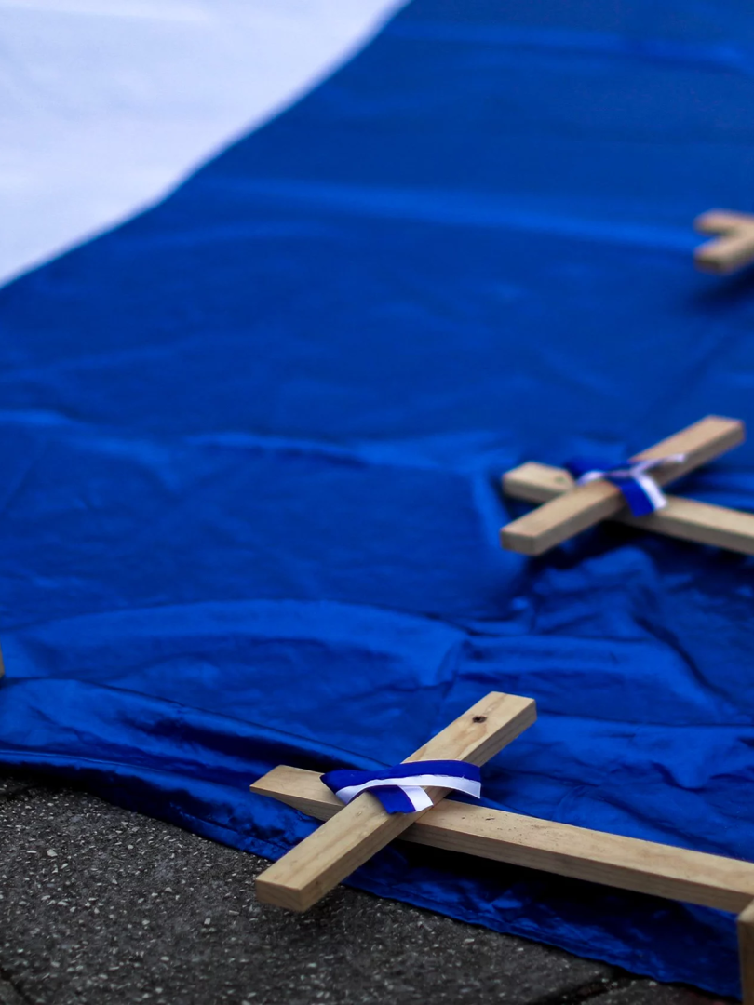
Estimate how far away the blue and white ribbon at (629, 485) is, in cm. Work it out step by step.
Endpoints: (570, 468), (685, 457)
Physical span ≈ 18.7 cm
Span in pixels = √((685 - 570)² + (468 - 457)²) = 116 px
Focal length ≈ 1510 px
Depth = focal length · physical span / span in pixels = 1510 · 18.7 / 116 = 243.4 cm
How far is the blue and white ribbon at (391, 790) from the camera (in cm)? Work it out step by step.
Endpoints: (323, 782), (480, 769)
Physical span ≈ 19.0 cm
Span in pixels = √((480 - 323)² + (782 - 769)²) = 158 px
Depth = focal length · physical span / span in pixels = 1510 · 19.0 / 158 = 181.6 cm
